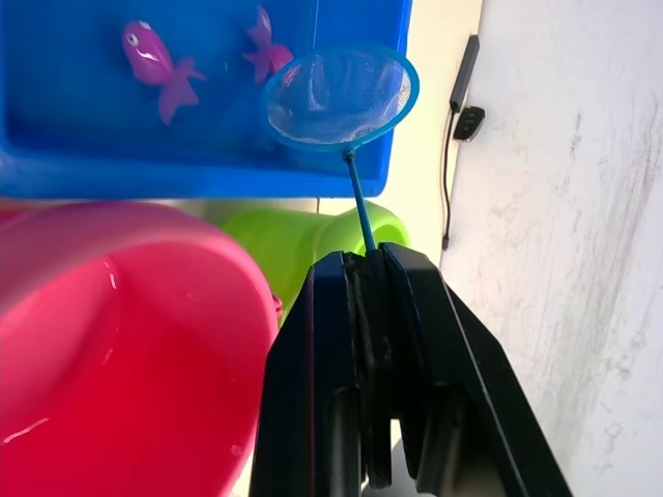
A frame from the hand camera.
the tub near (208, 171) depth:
6.0in
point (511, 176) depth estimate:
23.7in
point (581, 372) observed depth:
23.3in
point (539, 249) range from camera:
23.6in
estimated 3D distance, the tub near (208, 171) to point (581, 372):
25.2in
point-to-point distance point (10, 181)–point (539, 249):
24.9in
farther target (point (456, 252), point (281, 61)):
point (456, 252)
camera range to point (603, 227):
21.7in
